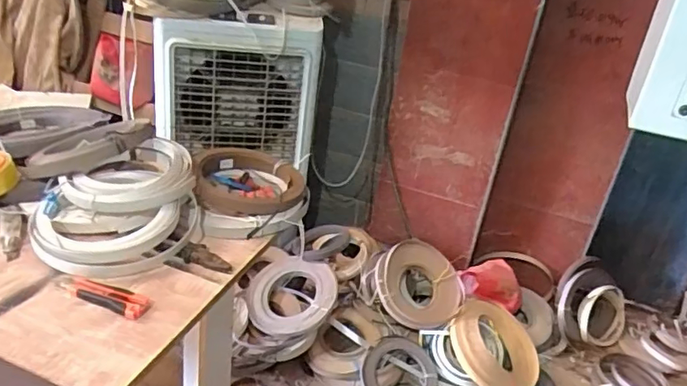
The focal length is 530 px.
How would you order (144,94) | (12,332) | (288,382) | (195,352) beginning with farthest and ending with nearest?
(144,94) → (288,382) → (195,352) → (12,332)

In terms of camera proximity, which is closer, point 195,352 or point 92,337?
point 92,337

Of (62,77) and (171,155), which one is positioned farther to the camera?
(62,77)

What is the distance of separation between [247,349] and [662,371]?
1.405 metres

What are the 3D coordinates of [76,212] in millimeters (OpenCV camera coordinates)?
(-446, 32, 891)

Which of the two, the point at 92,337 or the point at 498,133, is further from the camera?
the point at 498,133

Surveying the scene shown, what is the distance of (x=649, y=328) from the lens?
1.943 m

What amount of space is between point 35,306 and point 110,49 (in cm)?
196.3

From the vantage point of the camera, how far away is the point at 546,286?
1.971 m

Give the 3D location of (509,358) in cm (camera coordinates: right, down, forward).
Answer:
(52.4, 52.4, 167.9)

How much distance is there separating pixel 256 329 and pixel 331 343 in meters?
0.249

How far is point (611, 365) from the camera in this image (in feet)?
5.952

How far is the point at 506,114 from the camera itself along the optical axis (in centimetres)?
178.3

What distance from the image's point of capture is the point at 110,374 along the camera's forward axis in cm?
64.8

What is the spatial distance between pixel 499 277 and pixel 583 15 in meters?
0.954

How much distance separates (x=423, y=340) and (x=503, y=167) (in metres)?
0.766

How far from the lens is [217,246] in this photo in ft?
2.992

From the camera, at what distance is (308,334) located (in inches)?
65.74

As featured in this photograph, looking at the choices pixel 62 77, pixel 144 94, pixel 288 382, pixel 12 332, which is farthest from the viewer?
pixel 62 77

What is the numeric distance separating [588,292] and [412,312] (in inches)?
26.01

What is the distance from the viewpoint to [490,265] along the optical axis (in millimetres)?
1921

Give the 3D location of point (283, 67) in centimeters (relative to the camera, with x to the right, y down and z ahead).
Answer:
(-22.0, -45.7, 193.7)

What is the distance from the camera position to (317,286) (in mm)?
1793
